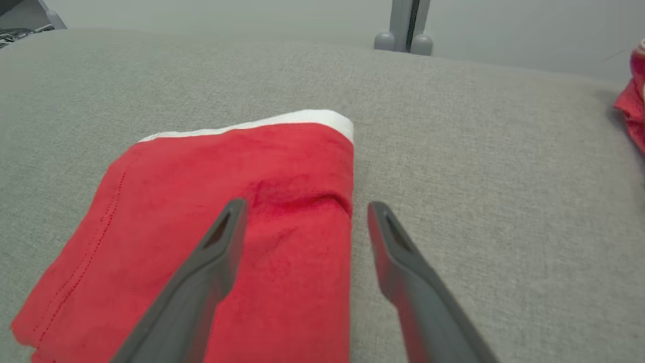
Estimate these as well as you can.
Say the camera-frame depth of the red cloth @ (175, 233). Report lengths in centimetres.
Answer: Roughly 15.8 cm.
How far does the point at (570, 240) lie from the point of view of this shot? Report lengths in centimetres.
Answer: Roughly 18.4 cm.
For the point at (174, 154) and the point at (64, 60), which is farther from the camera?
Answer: The point at (64, 60).
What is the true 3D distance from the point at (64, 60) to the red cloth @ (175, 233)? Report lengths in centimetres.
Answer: Roughly 38.9 cm.
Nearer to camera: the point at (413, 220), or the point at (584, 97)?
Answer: The point at (413, 220).
